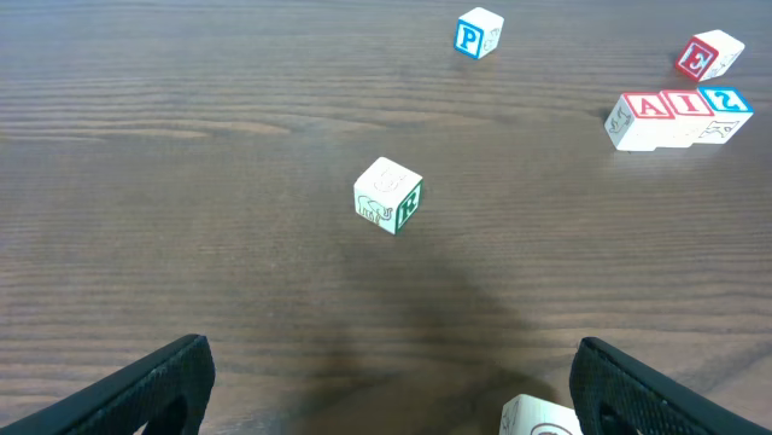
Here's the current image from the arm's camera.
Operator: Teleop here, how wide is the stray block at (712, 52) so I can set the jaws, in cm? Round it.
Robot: 4
